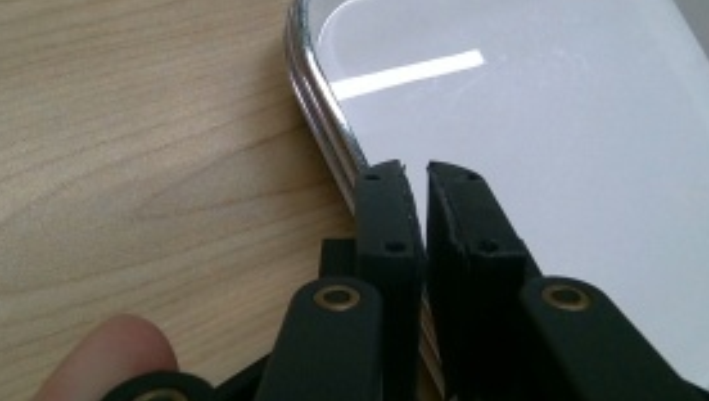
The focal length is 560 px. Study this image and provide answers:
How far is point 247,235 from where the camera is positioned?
0.132 m

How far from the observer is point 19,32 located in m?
0.125

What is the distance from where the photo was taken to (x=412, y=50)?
0.504 ft

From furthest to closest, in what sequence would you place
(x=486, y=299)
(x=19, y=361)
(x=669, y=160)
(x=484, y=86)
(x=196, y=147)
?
(x=669, y=160) → (x=484, y=86) → (x=196, y=147) → (x=19, y=361) → (x=486, y=299)

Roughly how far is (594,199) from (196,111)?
11.7cm

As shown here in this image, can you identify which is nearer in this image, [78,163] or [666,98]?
[78,163]

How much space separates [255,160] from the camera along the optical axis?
13.8cm

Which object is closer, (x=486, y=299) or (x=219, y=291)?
(x=486, y=299)

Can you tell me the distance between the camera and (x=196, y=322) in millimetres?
124

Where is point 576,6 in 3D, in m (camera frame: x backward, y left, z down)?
(-0.180, -0.074, -0.064)

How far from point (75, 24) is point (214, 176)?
48mm

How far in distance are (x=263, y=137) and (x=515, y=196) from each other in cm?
7.1

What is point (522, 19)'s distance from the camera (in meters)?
0.171

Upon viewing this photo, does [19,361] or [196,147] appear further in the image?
[196,147]

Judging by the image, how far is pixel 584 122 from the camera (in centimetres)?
17.2

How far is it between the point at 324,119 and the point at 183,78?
5.0cm

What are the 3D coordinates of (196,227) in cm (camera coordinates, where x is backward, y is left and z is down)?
(-12.9, 3.6, 0.6)

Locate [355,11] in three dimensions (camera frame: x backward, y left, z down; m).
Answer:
(-0.147, 0.000, -0.051)

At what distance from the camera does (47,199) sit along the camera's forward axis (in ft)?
0.391

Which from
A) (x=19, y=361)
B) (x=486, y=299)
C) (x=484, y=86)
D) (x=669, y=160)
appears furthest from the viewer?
(x=669, y=160)

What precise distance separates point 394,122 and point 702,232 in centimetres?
11.3

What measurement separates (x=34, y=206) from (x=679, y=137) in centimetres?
19.2

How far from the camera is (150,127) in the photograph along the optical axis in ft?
0.428
